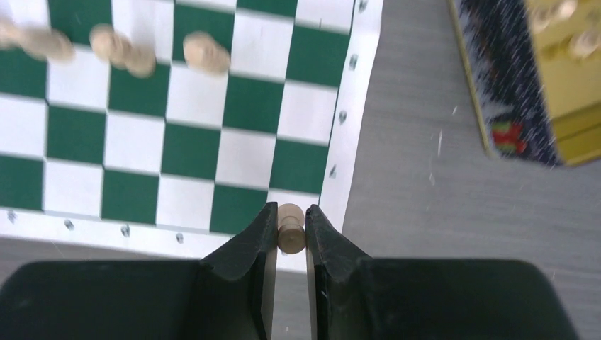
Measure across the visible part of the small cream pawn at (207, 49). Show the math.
Real size ≈ 1.8 cm
Edges: (201, 70), (211, 37)
Size in the image = √((211 − 201)² + (70 − 37)²) = 34 px
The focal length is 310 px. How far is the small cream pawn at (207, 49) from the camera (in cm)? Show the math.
Depth = focal length × real size ÷ size in the image = 310 × 1.8 ÷ 34 = 16.4 cm
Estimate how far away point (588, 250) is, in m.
0.24
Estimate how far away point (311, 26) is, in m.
0.20
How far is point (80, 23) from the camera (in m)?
0.19
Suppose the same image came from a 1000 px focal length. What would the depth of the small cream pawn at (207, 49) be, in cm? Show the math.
Depth = focal length × real size ÷ size in the image = 1000 × 1.8 ÷ 34 = 52.9 cm
